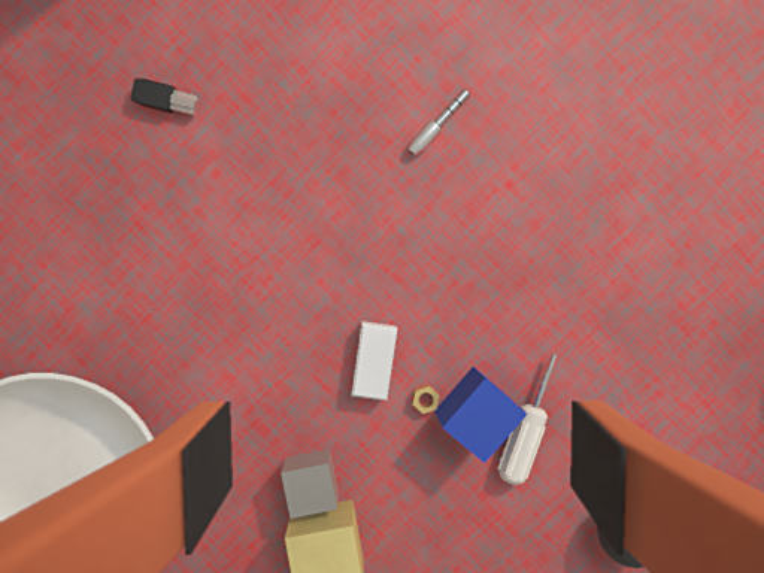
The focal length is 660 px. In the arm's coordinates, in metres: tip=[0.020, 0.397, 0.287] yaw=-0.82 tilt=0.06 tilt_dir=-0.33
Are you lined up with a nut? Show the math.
Nut: at (426, 406)
Going straight down, the gripper lands at: (370, 314)
Error right in the image ≈ 0.036 m
Error up in the image ≈ -0.061 m
Image right, in the arm's axes = (cos(yaw), sin(yaw)) = (cos(-0.82), sin(-0.82)) = (0.682, -0.731)
Image up, in the arm's axes = (-sin(yaw), cos(yaw)) = (0.731, 0.682)
Move = error right × image right + error up × image up = 0.036 × (0.682, -0.731) + (-0.061) × (0.731, 0.682) = (-0.020, -0.068) m
Goal = tip + move = (0.020, 0.397) + (-0.020, -0.068) = (0.000, 0.329) m
Distance to move = √((-0.020)² + (-0.068)²) = 0.071 m
Lined up (within 0.02 m)? 0.071 ≥ 0.02, so no
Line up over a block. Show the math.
Block: at (373, 360)
Going straight down, the gripper lands at: (370, 314)
Error right in the image ≈ 0.002 m
Error up in the image ≈ -0.028 m
Image right, in the arm's axes = (cos(yaw), sin(yaw)) = (cos(-0.82), sin(-0.82)) = (0.682, -0.731)
Image up, in the arm's axes = (-sin(yaw), cos(yaw)) = (0.731, 0.682)
Move = error right × image right + error up × image up = 0.002 × (0.682, -0.731) + (-0.028) × (0.731, 0.682) = (-0.019, -0.021) m
Goal = tip + move = (0.020, 0.397) + (-0.019, -0.021) = (0.001, 0.376) m
Distance to move = √((-0.019)² + (-0.021)²) = 0.028 m
Lined up to begin with (within 0.02 m)? 0.028 ≥ 0.02, so no
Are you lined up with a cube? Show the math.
Cube: at (309, 484)
Going straight down, the gripper lands at: (370, 314)
Error right in the image ≈ -0.040 m
Error up in the image ≈ -0.103 m
Image right, in the arm's axes = (cos(yaw), sin(yaw)) = (cos(-0.82), sin(-0.82)) = (0.682, -0.731)
Image up, in the arm's axes = (-sin(yaw), cos(yaw)) = (0.731, 0.682)
Move = error right × image right + error up × image up = -0.040 × (0.682, -0.731) + (-0.103) × (0.731, 0.682) = (-0.103, -0.041) m
Goal = tip + move = (0.020, 0.397) + (-0.103, -0.041) = (-0.083, 0.356) m
Distance to move = √((-0.103)² + (-0.041)²) = 0.111 m
Lined up (within 0.02 m)? 0.111 ≥ 0.02, so no
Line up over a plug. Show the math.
Plug: at (436, 126)
Going straight down, the gripper lands at: (370, 314)
Error right in the image ≈ 0.043 m
Error up in the image ≈ 0.121 m
Image right, in the arm's axes = (cos(yaw), sin(yaw)) = (cos(-0.82), sin(-0.82)) = (0.682, -0.731)
Image up, in the arm's axes = (-sin(yaw), cos(yaw)) = (0.731, 0.682)
Move = error right × image right + error up × image up = 0.043 × (0.682, -0.731) + 0.121 × (0.731, 0.682) = (0.118, 0.051) m
Goal = tip + move = (0.020, 0.397) + (0.118, 0.051) = (0.138, 0.448) m
Distance to move = √(0.118² + 0.051²) = 0.129 m
Lined up to begin with (within 0.02 m)? 0.129 ≥ 0.02, so no
